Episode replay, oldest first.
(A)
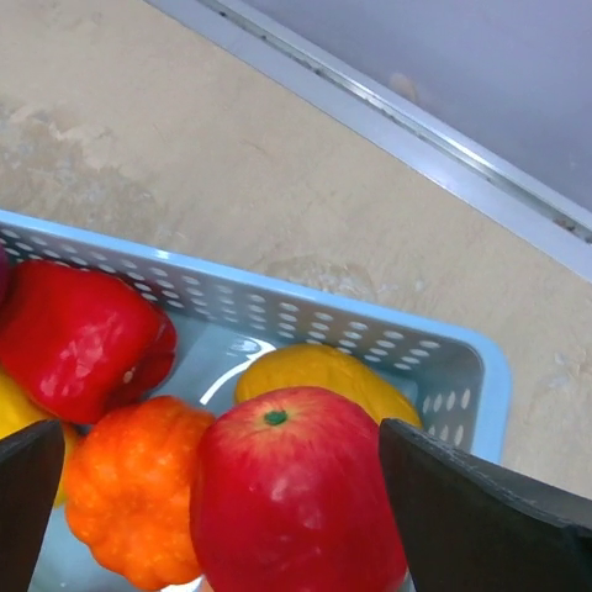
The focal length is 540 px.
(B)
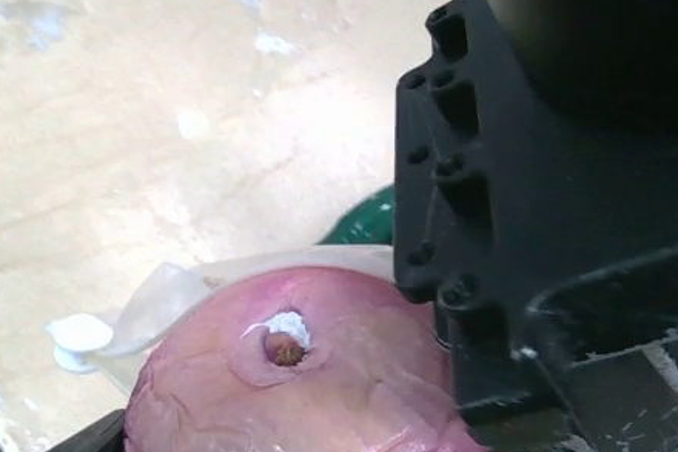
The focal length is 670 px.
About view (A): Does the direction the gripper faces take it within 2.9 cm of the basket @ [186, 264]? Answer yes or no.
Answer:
Yes
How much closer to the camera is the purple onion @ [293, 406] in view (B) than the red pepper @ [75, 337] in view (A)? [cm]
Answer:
12.8 cm
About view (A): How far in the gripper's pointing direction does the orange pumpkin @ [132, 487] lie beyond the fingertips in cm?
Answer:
2.6 cm
